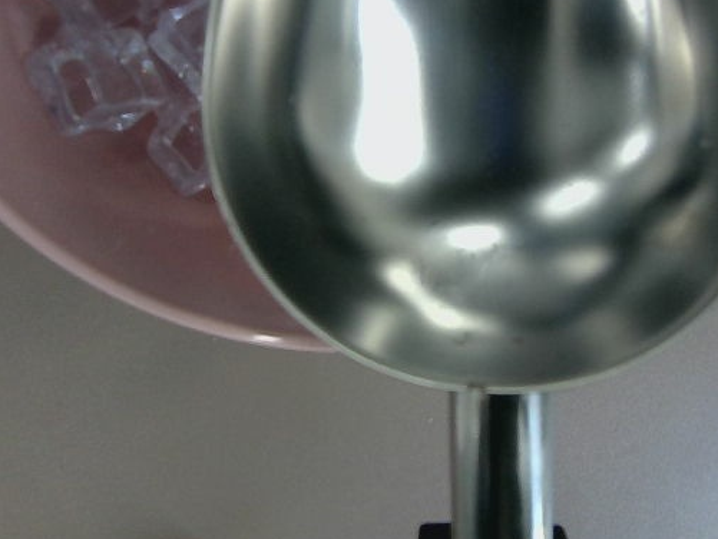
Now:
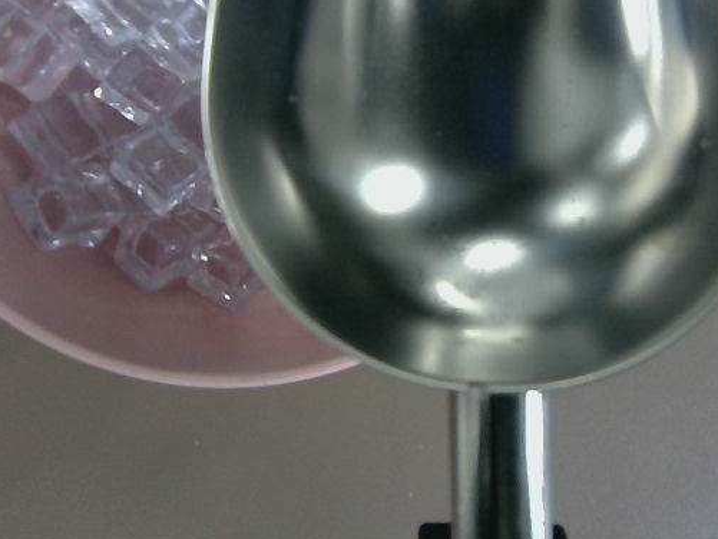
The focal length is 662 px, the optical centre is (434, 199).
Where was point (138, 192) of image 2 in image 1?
[180, 75]
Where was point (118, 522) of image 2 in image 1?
[122, 393]
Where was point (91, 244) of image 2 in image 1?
[119, 127]
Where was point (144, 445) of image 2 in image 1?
[155, 323]
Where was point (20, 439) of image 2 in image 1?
[22, 299]
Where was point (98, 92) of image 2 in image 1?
out of view
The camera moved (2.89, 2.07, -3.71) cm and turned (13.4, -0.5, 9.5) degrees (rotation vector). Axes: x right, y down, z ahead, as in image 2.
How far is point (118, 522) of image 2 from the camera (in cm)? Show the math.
Same point in image 1: (122, 393)
Lens distortion: small
With the camera's turn undone = (122, 393) rotated by (-13.4, 0.5, -9.5) degrees = (148, 632)
Shift in y = 632 - 522 = 110 px
Pixels from centre = 632 - 199 = 433 px
Depth = (focal length * move down - pixels from centre * move ahead) / shift = (662 * 2.07 - 433 * (-3.71)) / 110 = (1370.34 - (-1606.43)) / 110 = 2976.77 / 110 = 27.1 cm
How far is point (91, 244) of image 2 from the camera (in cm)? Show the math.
Same point in image 1: (119, 127)
Lens distortion: small
With the camera's turn undone = (119, 127) rotated by (-13.4, 0.5, -9.5) degrees = (128, 335)
Shift in y = 335 - 244 = 91 px
Pixels from centre = 335 - 199 = 136 px
Depth = (focal length * move down - pixels from centre * move ahead) / shift = (662 * 2.07 - 136 * (-3.71)) / 91 = (1370.34 - (-504.56)) / 91 = 1874.9 / 91 = 20.6 cm
